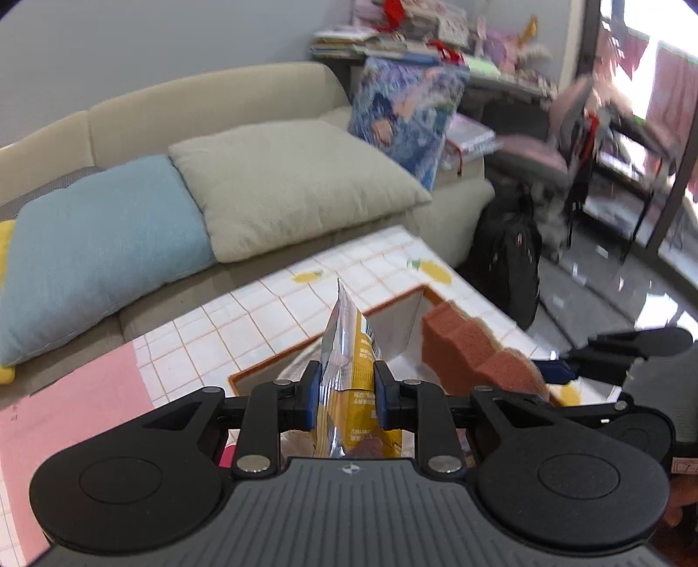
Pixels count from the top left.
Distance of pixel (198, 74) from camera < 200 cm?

Yes

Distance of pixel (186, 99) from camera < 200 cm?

Yes

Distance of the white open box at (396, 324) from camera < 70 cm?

Yes

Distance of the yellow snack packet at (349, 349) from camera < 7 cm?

No

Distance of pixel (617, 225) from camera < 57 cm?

No

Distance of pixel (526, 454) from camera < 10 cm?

Yes

